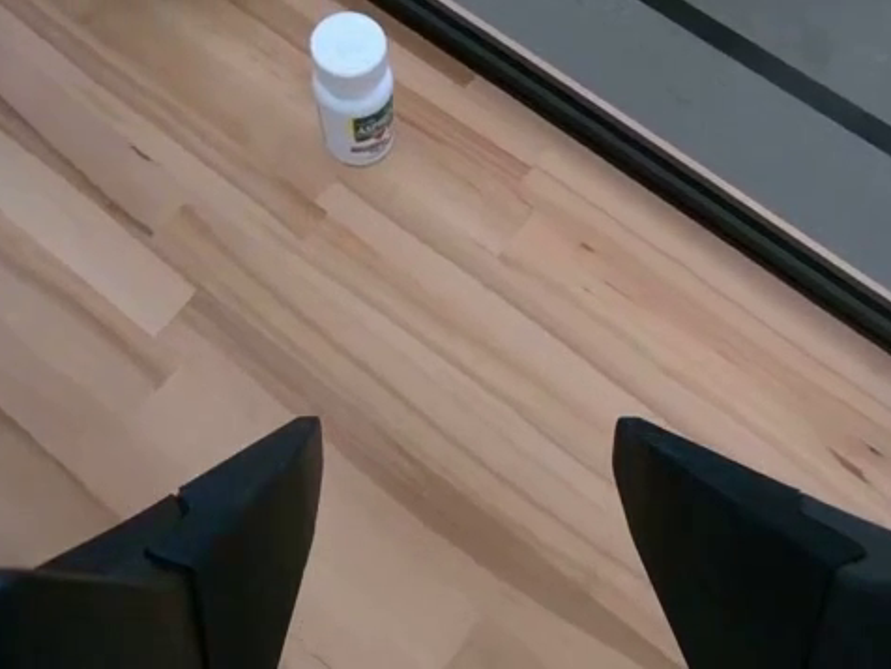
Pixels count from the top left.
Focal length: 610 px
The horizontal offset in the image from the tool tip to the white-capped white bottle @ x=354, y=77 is 4.9 centimetres left.
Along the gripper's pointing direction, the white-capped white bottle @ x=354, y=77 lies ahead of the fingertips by 27.9 centimetres.
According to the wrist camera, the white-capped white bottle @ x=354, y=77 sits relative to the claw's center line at 7.3 centimetres up.
